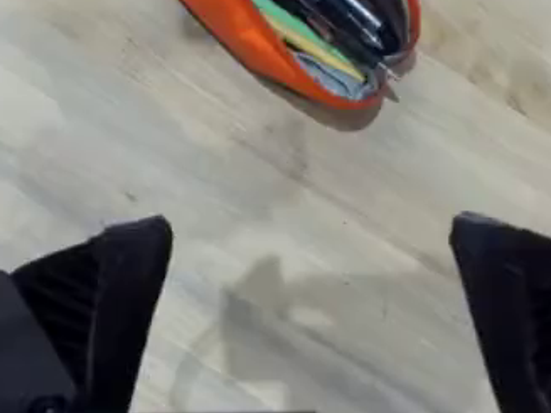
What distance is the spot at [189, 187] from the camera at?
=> It's roughly 456 millimetres from the lens.
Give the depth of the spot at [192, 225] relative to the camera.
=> The spot at [192, 225] sits about 454 millimetres away.
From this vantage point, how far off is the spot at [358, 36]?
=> About 422 millimetres from the camera.
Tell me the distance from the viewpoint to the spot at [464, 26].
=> Its depth is about 463 millimetres.
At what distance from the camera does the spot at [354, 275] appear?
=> 450 millimetres, roughly.
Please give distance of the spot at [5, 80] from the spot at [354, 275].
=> Straight line: 295 millimetres.
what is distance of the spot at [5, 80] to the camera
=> I'd estimate 464 millimetres.
